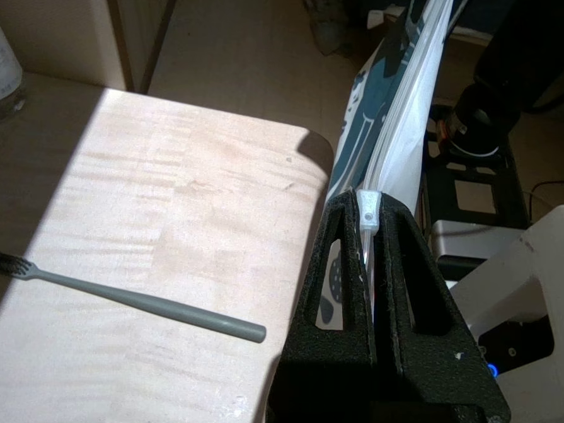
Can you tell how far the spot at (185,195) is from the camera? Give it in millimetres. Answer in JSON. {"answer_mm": 333}
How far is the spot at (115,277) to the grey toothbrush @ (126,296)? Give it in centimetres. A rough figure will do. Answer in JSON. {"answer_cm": 2}
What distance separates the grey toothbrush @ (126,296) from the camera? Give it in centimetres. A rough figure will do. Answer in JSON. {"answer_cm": 28}
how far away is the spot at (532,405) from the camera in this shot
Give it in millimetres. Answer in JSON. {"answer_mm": 287}
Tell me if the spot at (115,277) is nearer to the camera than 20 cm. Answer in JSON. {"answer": false}
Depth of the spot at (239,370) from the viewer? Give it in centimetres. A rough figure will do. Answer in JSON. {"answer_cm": 27}
